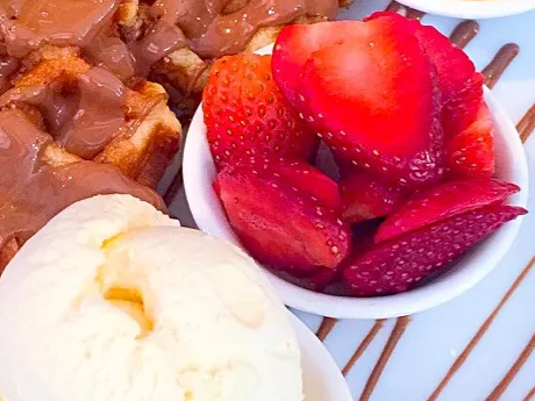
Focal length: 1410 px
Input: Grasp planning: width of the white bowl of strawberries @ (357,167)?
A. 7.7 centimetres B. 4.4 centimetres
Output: A
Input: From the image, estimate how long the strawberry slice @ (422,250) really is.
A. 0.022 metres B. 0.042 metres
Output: B
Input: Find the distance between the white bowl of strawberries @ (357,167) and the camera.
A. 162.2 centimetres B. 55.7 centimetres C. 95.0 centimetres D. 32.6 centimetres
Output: D
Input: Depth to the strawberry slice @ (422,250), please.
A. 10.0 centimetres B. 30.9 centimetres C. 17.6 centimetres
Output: B
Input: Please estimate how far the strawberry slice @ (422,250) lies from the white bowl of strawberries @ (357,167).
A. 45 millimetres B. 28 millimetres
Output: B
